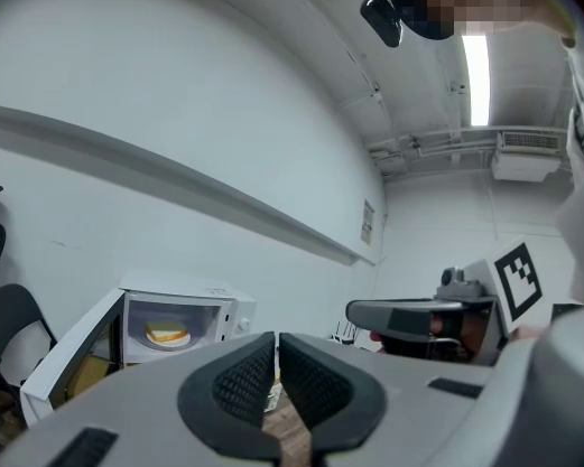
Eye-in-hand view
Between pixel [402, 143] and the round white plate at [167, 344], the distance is 11 ft.
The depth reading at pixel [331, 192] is 5 ft.
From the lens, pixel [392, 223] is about 9 ft away.
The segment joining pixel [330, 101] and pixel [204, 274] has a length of 7 ft.
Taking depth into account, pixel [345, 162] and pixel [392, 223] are 5 ft apart.
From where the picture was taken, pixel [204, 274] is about 3 ft away.
